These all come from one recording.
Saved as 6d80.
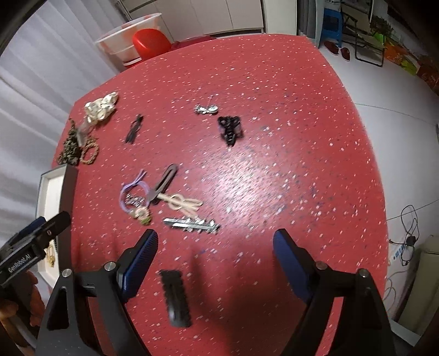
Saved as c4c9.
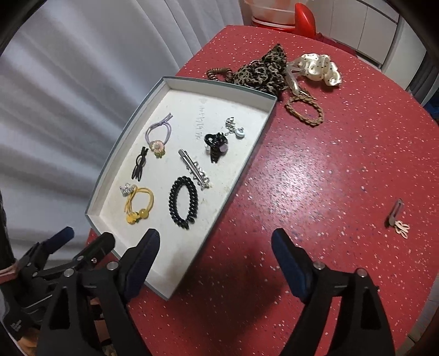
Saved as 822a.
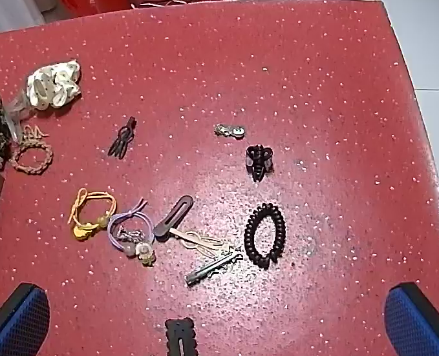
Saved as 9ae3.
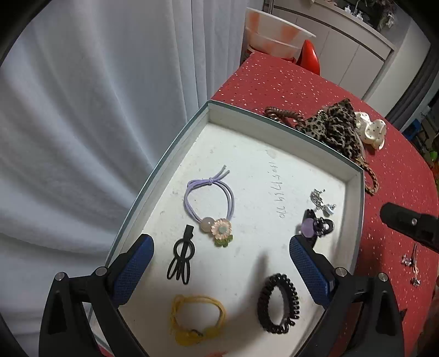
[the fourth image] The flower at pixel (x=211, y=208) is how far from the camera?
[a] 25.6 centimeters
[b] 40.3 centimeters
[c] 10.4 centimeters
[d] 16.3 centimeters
[d] 16.3 centimeters
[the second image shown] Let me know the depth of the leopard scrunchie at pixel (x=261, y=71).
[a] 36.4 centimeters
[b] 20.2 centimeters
[b] 20.2 centimeters
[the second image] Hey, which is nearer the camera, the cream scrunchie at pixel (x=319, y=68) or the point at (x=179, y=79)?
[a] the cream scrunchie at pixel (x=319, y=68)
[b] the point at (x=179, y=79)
[a] the cream scrunchie at pixel (x=319, y=68)
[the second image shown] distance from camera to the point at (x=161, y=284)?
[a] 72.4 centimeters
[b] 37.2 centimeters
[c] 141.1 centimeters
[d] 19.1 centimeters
[d] 19.1 centimeters
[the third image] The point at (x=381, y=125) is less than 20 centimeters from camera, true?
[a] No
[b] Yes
[a] No
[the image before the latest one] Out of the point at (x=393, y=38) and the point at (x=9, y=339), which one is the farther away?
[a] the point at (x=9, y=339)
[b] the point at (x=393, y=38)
[b] the point at (x=393, y=38)
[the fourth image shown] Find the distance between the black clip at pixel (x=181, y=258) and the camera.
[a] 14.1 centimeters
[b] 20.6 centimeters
[a] 14.1 centimeters
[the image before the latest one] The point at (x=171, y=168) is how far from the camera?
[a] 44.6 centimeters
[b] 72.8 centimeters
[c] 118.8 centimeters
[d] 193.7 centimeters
[a] 44.6 centimeters
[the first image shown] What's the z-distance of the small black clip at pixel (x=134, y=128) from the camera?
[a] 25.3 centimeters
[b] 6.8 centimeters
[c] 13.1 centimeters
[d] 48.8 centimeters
[a] 25.3 centimeters
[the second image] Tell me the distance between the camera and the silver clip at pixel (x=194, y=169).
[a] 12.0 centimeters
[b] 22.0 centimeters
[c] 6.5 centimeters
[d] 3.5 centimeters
[b] 22.0 centimeters
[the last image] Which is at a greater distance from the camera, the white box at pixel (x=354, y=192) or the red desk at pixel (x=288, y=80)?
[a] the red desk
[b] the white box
[a] the red desk
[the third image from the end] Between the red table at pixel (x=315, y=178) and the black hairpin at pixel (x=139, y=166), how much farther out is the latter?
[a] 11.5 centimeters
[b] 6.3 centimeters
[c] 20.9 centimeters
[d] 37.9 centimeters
[b] 6.3 centimeters
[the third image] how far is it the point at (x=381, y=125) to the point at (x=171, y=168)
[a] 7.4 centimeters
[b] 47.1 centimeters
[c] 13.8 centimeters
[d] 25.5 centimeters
[d] 25.5 centimeters
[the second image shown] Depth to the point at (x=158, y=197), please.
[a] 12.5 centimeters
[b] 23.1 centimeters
[b] 23.1 centimeters
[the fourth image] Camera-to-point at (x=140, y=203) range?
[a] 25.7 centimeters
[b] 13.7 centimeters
[b] 13.7 centimeters
